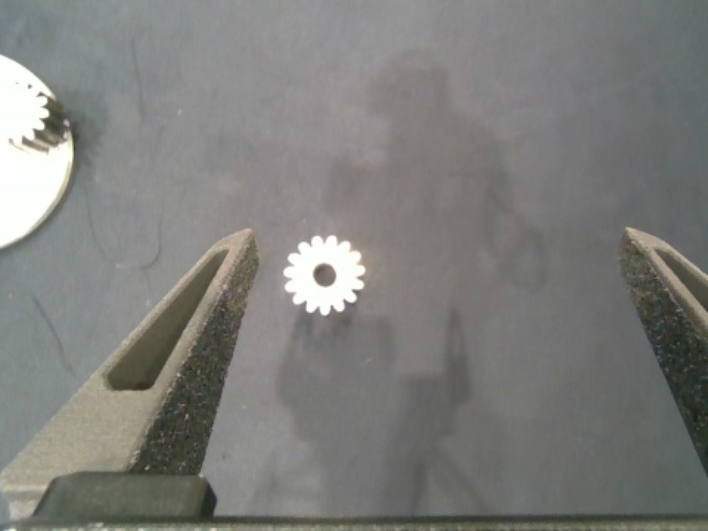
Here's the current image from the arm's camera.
Width-wise, the smaller gear at pixel [325, 270] comes in at five centimetres.
The smaller gear at pixel [325, 270] appears at a camera distance of thirty-one centimetres.
